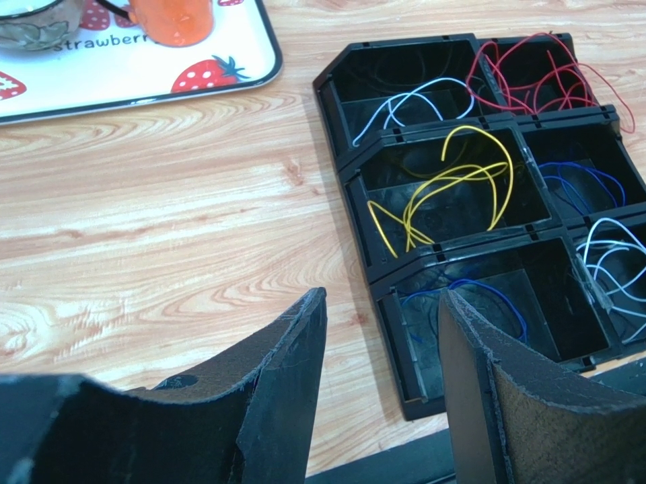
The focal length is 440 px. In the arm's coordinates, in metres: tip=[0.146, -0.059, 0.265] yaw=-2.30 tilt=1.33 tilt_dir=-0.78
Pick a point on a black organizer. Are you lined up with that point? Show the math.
Black organizer: at (517, 257)
Going straight down, the gripper lands at: (332, 394)
Error right in the image ~ 0.163 m
Error up in the image ~ 0.122 m
Image right, in the arm's axes = (cos(yaw), sin(yaw)) = (cos(-2.30), sin(-2.30)) = (-0.666, -0.746)
Image up, in the arm's axes = (-sin(yaw), cos(yaw)) = (0.746, -0.666)
Move = error right * image right + error up * image up = 0.163 * (-0.666, -0.746) + 0.122 * (0.746, -0.666) = (-0.018, -0.203) m
New position = tip + move = (0.146, -0.059) + (-0.018, -0.203) = (0.128, -0.262) m
Distance to move = sqrt((-0.018)**2 + (-0.203)**2) = 0.204 m
Lined up (within 0.02 m)? 0.204 >= 0.02, so no
